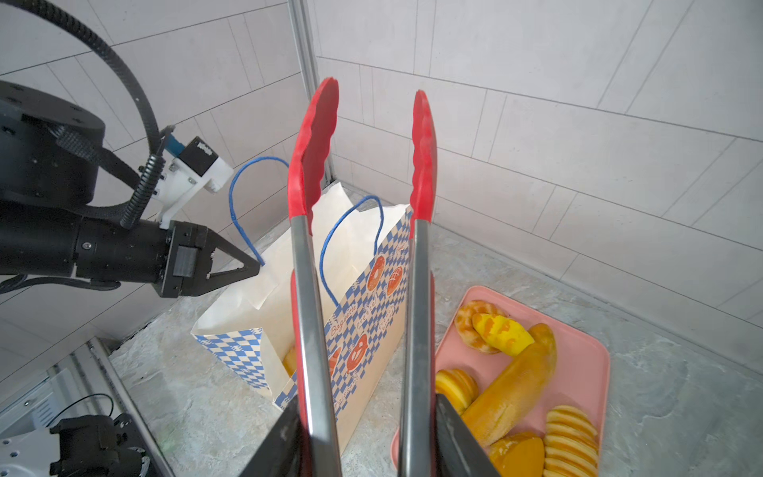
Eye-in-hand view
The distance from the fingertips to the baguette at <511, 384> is 38.7 centimeters.
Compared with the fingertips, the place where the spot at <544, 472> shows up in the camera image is lower.
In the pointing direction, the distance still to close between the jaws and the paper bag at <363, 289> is 21.3 centimeters.
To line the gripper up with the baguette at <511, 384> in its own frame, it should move 21.6 centimeters to the right and 24.4 centimeters down.
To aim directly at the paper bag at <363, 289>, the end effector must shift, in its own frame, down.
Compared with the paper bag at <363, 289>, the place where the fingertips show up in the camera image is lower.
